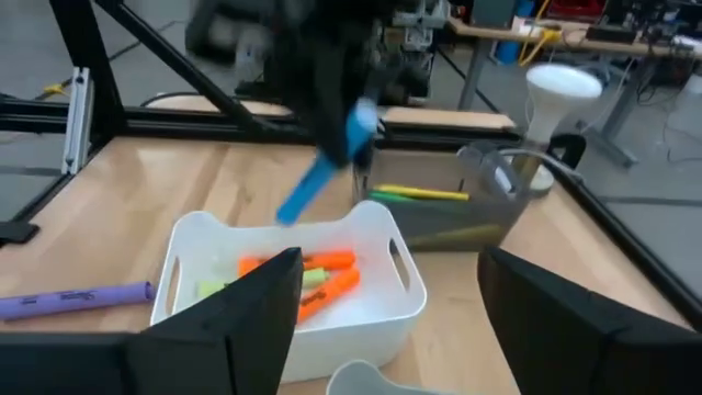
Prompt: Sideways adjustment for the blue marker located at x=327, y=165?
(A) left by 0.027 m
(B) right by 0.027 m
Response: A

Prompt: How much more forward travel do the fingers need to be level with the blue marker located at x=327, y=165?
(A) 0.487 m
(B) 0.124 m
(C) 0.063 m
(D) 0.246 m
Response: B

